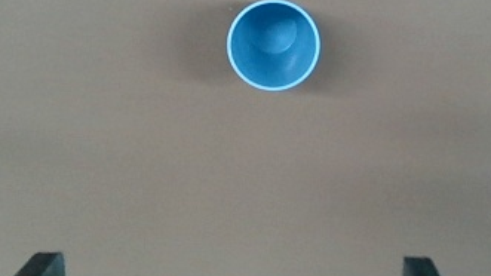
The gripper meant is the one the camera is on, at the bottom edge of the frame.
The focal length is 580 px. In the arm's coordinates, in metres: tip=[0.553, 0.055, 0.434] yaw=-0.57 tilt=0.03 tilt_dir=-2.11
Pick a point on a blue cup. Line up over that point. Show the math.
Blue cup: at (275, 36)
Going straight down, the gripper lands at: (260, 63)
Offset right in the image ≈ 0.014 m
Offset up in the image ≈ 0.022 m
Image right, in the arm's axes = (cos(yaw), sin(yaw)) = (cos(-0.57), sin(-0.57)) = (0.842, -0.540)
Image up, in the arm's axes = (-sin(yaw), cos(yaw)) = (0.540, 0.842)
Move = offset right · image right + offset up · image up = 0.014 · (0.842, -0.540) + 0.022 · (0.540, 0.842) = (0.024, 0.011) m
Goal = tip + move = (0.553, 0.055) + (0.024, 0.011) = (0.577, 0.066) m
Length of the move = √(0.024² + 0.011²) = 0.026 m
Lined up already (within 0.02 m)? 0.026 ≥ 0.02, so no
